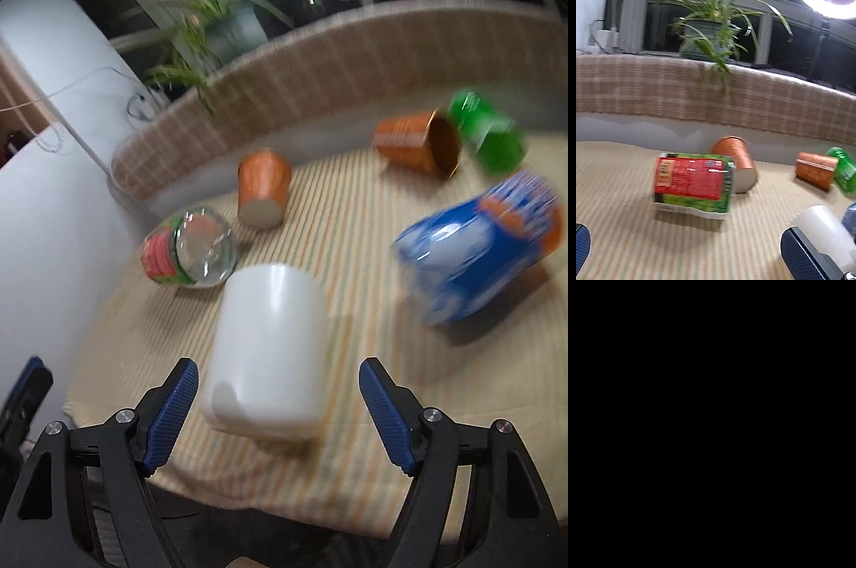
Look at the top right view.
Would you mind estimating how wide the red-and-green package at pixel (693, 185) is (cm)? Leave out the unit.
9.4
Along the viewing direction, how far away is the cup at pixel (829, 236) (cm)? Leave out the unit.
19.4
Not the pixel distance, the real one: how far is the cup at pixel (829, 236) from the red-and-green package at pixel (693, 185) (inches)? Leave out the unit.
6.5
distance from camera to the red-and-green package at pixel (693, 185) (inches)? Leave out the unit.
10.7
